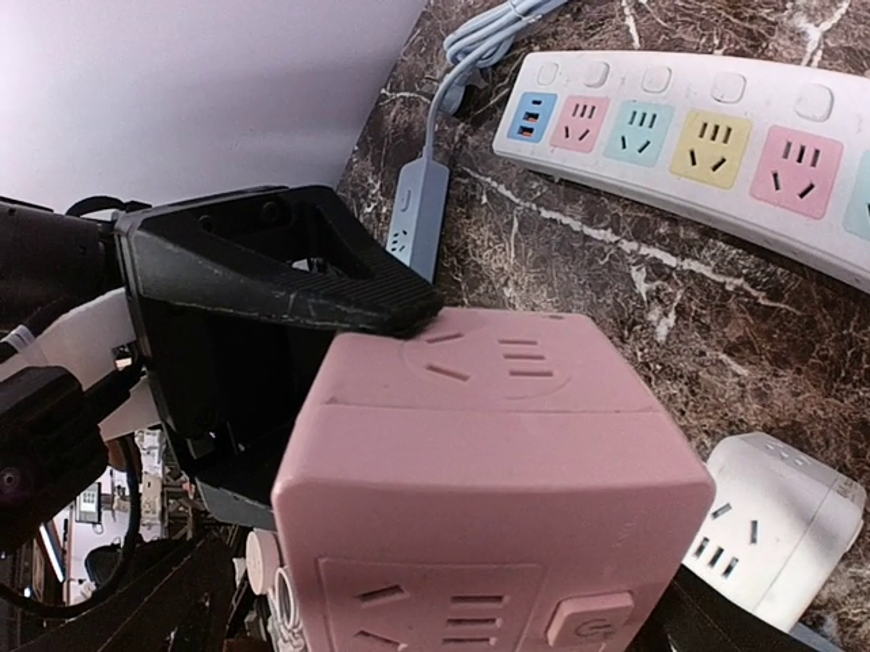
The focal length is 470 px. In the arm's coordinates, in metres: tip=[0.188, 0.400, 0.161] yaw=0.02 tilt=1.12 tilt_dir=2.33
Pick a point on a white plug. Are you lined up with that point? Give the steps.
White plug: pixel (780, 526)
Going straight down, the gripper lands at: (696, 494)
Offset right in the image ≈ 0.053 m
Offset up in the image ≈ -0.005 m
Image right, in the arm's axes = (cos(yaw), sin(yaw)) = (cos(0.02), sin(0.02)) = (1.000, 0.020)
Image up, in the arm's axes = (-sin(yaw), cos(yaw)) = (-0.020, 1.000)
Move = offset right × image right + offset up × image up = 0.053 × (1.000, 0.020) + (-0.005) × (-0.020, 1.000) = (0.053, -0.004) m
Goal = tip + move = (0.188, 0.400) + (0.053, -0.004) = (0.241, 0.396) m
Length of the move = √(0.053² + (-0.004)²) = 0.053 m
Lined up (within 0.02 m)? 0.053 ≥ 0.02, so no
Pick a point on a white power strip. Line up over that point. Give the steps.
White power strip: pixel (751, 148)
Going straight down, the gripper lands at: (696, 494)
Offset right in the image ≈ 0.063 m
Offset up in the image ≈ 0.135 m
Image right, in the arm's axes = (cos(yaw), sin(yaw)) = (cos(0.02), sin(0.02)) = (1.000, 0.020)
Image up, in the arm's axes = (-sin(yaw), cos(yaw)) = (-0.020, 1.000)
Move = offset right × image right + offset up × image up = 0.063 × (1.000, 0.020) + 0.135 × (-0.020, 1.000) = (0.060, 0.136) m
Goal = tip + move = (0.188, 0.400) + (0.060, 0.136) = (0.248, 0.536) m
Length of the move = √(0.060² + 0.136²) = 0.149 m
Lined up to begin with (within 0.02 m)? 0.149 ≥ 0.02, so no
